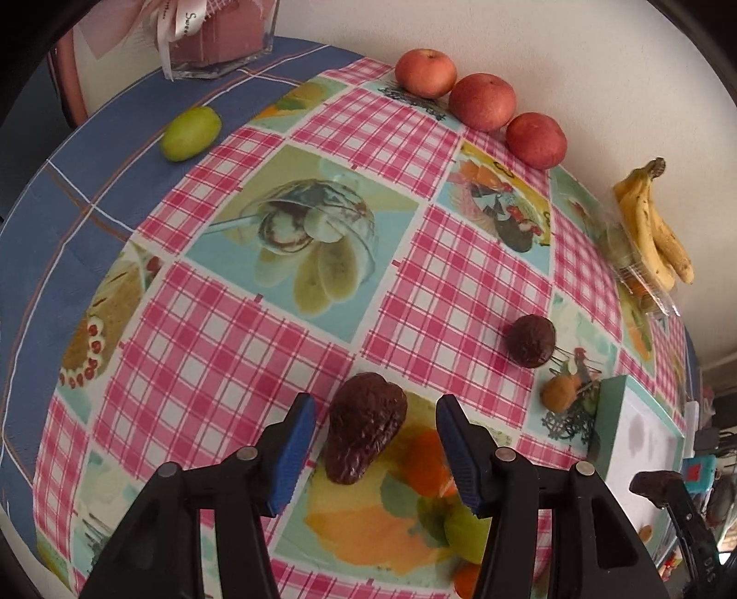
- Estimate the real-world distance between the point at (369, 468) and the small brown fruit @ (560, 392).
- Estimated: 134 mm.
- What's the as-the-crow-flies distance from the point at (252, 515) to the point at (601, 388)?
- I get 274 mm.
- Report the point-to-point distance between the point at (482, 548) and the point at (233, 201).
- About 249 mm apart.
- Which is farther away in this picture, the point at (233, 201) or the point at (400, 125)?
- Probably the point at (400, 125).
